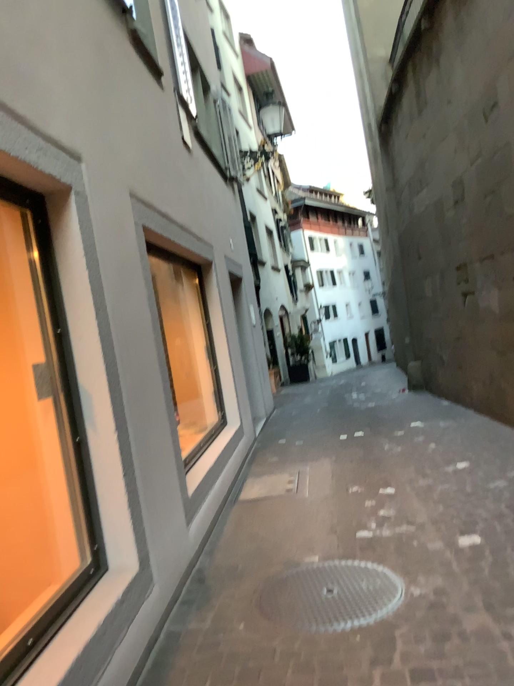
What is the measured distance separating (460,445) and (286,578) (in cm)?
253

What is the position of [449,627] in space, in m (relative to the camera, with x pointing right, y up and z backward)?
(0.78, -1.17, -2.27)

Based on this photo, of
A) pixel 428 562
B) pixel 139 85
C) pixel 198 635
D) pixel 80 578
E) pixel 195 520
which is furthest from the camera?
pixel 139 85

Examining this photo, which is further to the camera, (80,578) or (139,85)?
(139,85)

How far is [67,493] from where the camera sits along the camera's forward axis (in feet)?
8.25

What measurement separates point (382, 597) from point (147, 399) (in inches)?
57.0

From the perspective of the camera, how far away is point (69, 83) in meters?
2.56

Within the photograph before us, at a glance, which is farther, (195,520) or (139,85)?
(139,85)

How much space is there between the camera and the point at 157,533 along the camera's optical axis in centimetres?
274

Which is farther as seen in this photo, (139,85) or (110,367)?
(139,85)

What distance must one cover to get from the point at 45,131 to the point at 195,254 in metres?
2.61

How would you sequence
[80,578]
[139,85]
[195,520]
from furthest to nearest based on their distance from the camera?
[139,85]
[195,520]
[80,578]

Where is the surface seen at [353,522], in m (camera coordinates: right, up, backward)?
(0.61, -1.17, -3.56)

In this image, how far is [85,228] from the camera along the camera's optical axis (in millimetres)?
2529

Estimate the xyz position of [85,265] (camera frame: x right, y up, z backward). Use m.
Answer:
(-0.76, 0.31, -2.52)

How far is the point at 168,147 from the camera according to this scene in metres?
4.52

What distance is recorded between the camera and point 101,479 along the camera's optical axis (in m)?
2.52

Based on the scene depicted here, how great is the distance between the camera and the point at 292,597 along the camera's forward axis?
8.84 feet

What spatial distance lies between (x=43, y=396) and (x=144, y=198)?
5.12 feet

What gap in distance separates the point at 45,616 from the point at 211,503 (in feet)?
6.74

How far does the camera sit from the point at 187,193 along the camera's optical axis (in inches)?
195

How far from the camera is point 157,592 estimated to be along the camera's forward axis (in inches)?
102

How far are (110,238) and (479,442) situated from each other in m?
3.58
